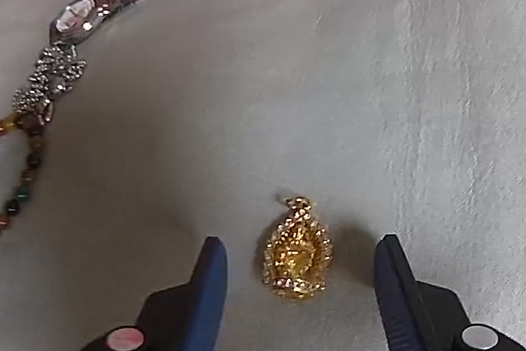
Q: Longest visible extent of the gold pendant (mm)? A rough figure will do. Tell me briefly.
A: 30 mm end to end.
